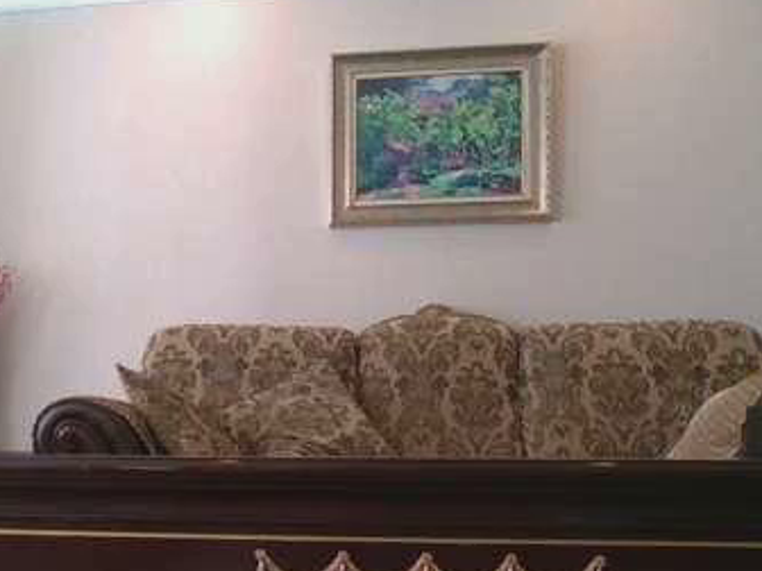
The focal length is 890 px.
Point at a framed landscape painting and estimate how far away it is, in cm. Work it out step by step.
Pixel: (443, 132)
Opposite edges: (334, 137), (552, 132)
Size in pixels = √((552 - 334)² + (137 - 132)²) = 218 px
True size ≈ 76.7 cm
Distance = focal length · true size / size in pixels = 890 · 76.7 / 218 = 313.1 cm
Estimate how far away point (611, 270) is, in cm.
306.6
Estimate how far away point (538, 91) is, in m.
3.11
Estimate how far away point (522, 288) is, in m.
3.11
